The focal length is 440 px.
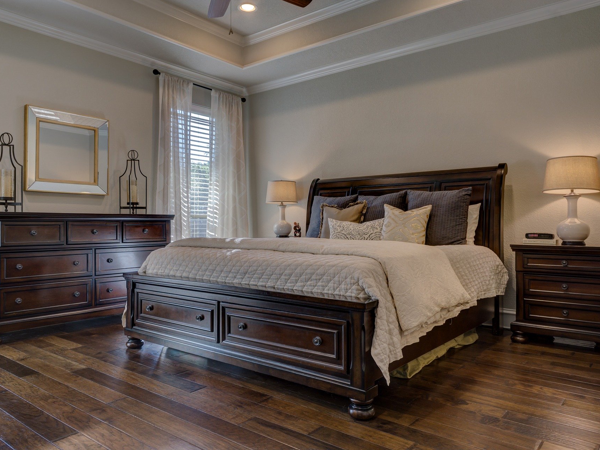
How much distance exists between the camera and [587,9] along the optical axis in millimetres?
3380

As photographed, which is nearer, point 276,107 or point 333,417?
point 333,417

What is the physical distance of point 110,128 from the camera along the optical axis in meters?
4.28

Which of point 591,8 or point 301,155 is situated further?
point 301,155

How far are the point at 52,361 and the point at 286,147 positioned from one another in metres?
3.46

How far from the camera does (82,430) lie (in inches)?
71.1

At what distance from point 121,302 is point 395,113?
125 inches

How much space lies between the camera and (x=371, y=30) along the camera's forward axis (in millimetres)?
3961

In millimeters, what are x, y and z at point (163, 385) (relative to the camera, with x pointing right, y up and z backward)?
(-718, -848, -2312)

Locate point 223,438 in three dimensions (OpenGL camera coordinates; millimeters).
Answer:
(-305, -844, -1735)

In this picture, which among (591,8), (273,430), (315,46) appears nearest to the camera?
(273,430)

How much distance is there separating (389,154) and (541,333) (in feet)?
7.05

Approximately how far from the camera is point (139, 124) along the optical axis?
179 inches

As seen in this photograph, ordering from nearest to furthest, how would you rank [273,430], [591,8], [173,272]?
[273,430]
[173,272]
[591,8]

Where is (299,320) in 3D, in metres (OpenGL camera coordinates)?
(0.00, -0.48, -2.20)

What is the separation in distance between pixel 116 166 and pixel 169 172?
21.9 inches

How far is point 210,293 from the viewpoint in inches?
102

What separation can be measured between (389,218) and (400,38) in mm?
1832

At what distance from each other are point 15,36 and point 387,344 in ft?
12.6

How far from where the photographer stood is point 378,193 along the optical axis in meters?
4.33

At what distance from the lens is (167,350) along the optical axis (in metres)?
3.00

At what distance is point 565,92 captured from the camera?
349cm

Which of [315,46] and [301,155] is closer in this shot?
[315,46]
